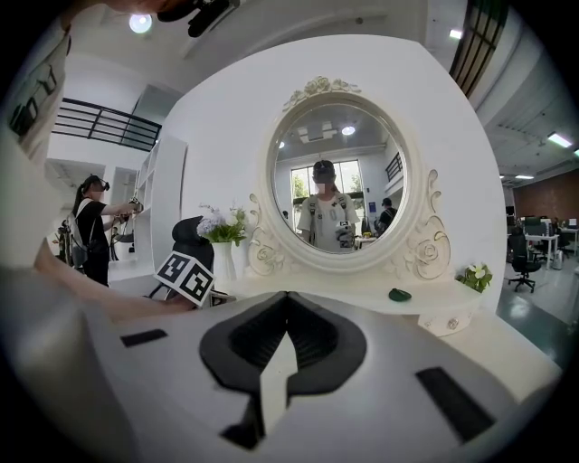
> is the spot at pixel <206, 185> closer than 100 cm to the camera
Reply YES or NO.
YES
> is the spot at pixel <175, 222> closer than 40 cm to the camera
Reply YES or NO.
NO
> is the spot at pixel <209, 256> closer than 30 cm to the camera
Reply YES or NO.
NO
